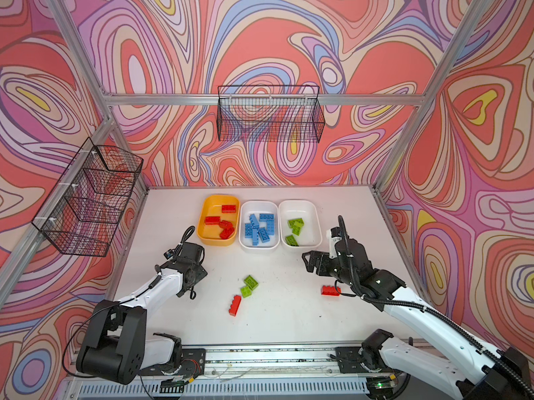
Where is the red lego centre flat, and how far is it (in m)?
(227, 229), 1.035 m
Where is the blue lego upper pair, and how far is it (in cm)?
(254, 221), 107.8 cm
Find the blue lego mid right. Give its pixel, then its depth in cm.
(262, 217), 108.8 cm
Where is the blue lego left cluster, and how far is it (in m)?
(248, 228), 1.050 m
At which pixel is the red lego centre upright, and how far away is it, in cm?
(224, 209), 111.9 cm
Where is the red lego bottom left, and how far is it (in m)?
(235, 303), 0.842 m
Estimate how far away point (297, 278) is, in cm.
93.1
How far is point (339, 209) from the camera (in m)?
1.160
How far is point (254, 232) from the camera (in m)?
1.034
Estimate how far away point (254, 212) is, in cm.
110.7
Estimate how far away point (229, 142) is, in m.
1.100
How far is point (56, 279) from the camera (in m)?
0.710
